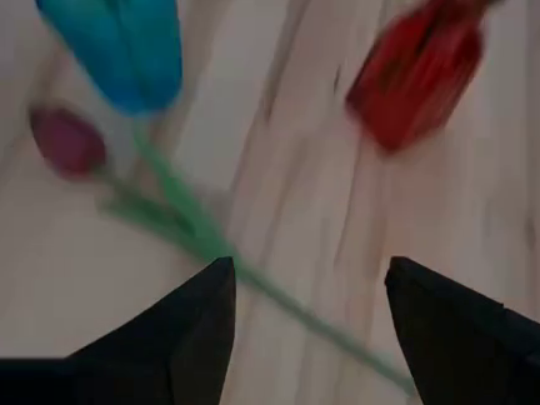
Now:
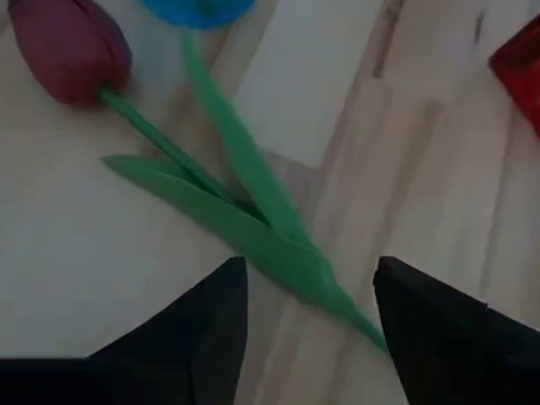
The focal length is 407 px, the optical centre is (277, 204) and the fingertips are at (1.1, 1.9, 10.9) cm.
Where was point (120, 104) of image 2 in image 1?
[103, 174]
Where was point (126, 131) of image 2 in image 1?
[108, 190]
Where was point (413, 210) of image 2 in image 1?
[292, 211]
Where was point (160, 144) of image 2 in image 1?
[128, 195]
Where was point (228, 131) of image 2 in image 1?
[165, 182]
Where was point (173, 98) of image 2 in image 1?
[134, 163]
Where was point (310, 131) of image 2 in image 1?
[222, 170]
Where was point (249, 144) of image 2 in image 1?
[179, 187]
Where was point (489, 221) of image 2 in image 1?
[344, 211]
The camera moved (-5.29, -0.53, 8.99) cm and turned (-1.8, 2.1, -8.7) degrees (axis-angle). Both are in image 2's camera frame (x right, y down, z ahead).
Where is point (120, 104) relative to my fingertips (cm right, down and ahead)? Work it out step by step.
In image 1: (103, 174)
Lens distortion: small
With the camera's turn undone = (103, 174) rotated by (1.8, -2.1, 8.7) degrees = (92, 133)
Disparity in y = 133 - 104 = 29 px
Pixels from centre = 133 - 204 = -71 px
Depth = (focal length · move down - pixels from centre · move ahead) / disparity = (407 · (-0.53) - (-71) · 8.99) / 29 = (-215.71 - (-638.29)) / 29 = 422.58 / 29 = 14.6 cm
Right of the camera = (x - centre x) · depth / focal length = (120 - 277) · 14.6 / 407 = -5.6 cm
Down from the camera = (y - centre y) · depth / focal length = (104 - 204) · 14.6 / 407 = -3.6 cm
From the fingertips = (right, down, depth) - fingertips = (-5.6, -3.6, 14.6) - (1.1, 1.9, 10.9) = (-6.7, -5.5, 3.7) cm
Between the fingers? no
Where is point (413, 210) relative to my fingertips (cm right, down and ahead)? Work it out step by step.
In image 1: (292, 211)
Lens distortion: small
With the camera's turn undone = (292, 211) rotated by (1.8, -2.1, 8.7) degrees = (277, 199)
Disparity in x = 277 - 413 = -136 px
Pixels from centre = 277 - 277 = 0 px
Depth = (focal length · move right - pixels from centre · move ahead) / disparity = (407 · (-5.29) - 0 · 8.99) / (-136) = (-2153.03 - 0) / (-136) = -2153.03 / (-136) = 15.8 cm
Right of the camera = (x - centre x) · depth / focal length = (413 - 277) · 15.8 / 407 = 5.3 cm
Down from the camera = (y - centre y) · depth / focal length = (210 - 204) · 15.8 / 407 = 0.2 cm
From the fingertips = (right, down, depth) - fingertips = (5.3, 0.2, 15.8) - (1.1, 1.9, 10.9) = (4.2, -1.7, 4.9) cm
Between the fingers? no
